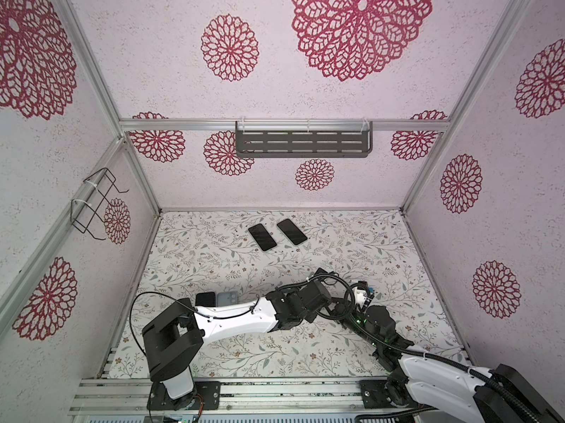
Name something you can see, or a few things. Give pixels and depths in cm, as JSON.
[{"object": "phone in grey case", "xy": [265, 240], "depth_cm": 111.9}, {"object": "black phone", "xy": [291, 231], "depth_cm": 114.6}]
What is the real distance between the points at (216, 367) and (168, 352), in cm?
42.9
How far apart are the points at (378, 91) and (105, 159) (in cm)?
93.5
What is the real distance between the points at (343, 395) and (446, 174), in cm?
87.6
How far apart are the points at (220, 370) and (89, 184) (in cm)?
68.6
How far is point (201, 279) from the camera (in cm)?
100.7
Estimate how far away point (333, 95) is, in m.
0.885
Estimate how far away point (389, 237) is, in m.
1.141
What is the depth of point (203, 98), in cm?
88.6
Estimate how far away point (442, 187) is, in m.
1.039
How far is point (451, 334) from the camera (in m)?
0.881
